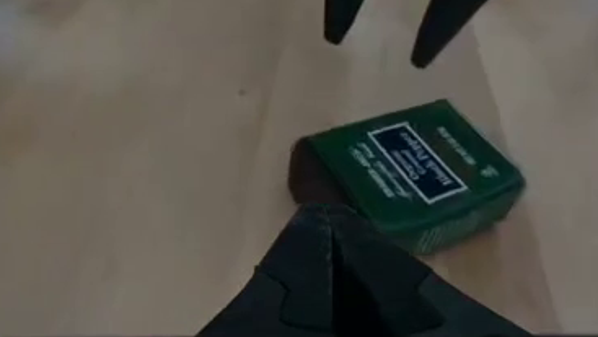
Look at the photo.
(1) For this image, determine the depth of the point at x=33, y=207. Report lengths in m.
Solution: Estimated at 0.214 metres.
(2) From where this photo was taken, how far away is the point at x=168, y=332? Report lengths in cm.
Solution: Looks like 18.6 centimetres.
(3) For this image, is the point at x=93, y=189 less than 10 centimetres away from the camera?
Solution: No.
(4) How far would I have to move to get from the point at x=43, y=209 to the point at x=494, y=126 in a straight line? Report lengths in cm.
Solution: Estimated: 23.3 centimetres.
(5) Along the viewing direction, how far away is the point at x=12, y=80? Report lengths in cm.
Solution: Estimated at 26.6 centimetres.
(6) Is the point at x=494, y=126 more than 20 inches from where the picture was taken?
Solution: No.
